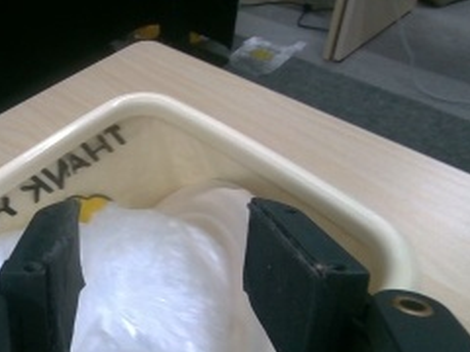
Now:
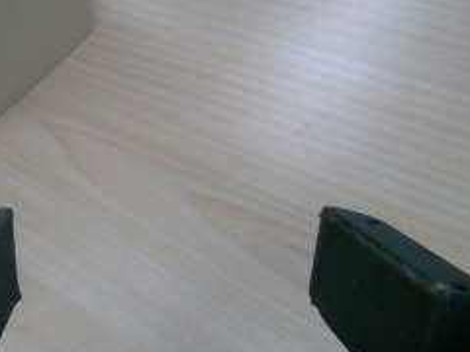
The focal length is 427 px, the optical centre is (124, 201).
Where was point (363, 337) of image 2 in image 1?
on the gripper
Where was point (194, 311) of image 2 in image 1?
out of view
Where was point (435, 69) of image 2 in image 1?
out of view
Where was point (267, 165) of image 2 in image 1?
out of view
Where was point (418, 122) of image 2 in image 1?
out of view
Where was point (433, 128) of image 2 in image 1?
out of view
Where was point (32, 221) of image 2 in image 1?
out of view
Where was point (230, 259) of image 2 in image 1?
out of view
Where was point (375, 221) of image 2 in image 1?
on the gripper
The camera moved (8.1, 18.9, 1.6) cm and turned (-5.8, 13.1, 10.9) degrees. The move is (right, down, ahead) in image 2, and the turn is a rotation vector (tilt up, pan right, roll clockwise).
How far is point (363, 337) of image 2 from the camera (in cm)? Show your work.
Same point in image 1: it moves with the camera, so can't triangulate
Depth by eye ≈ 8.1 cm
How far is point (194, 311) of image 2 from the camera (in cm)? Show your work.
Same point in image 1: out of view, so can't triangulate
Depth by eye ≈ 15.6 cm
